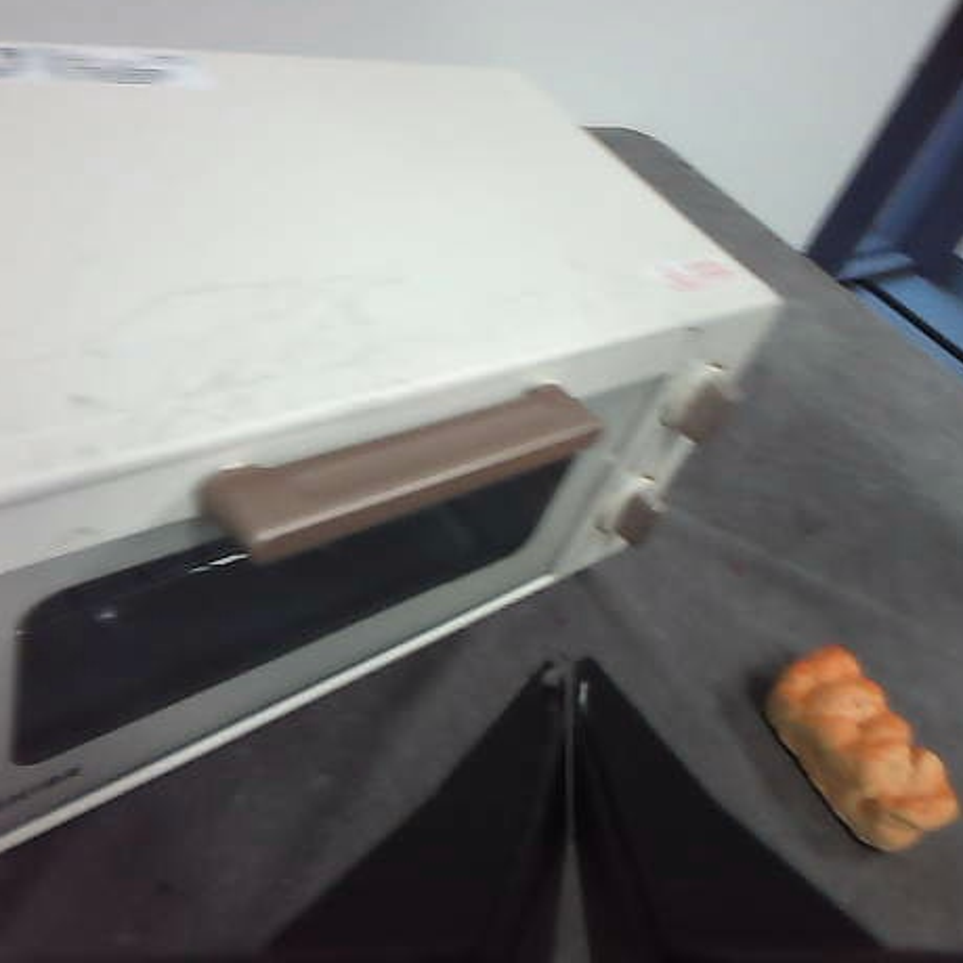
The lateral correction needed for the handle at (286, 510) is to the left.
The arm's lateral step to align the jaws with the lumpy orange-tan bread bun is 0.153 m to the right.
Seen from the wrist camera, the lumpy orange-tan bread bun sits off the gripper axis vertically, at 0.241 m down.
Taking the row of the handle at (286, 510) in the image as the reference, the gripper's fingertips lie below it.
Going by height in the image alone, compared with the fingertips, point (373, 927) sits lower.
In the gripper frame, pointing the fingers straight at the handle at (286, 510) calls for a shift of 0.075 m to the left and 0.029 m down.
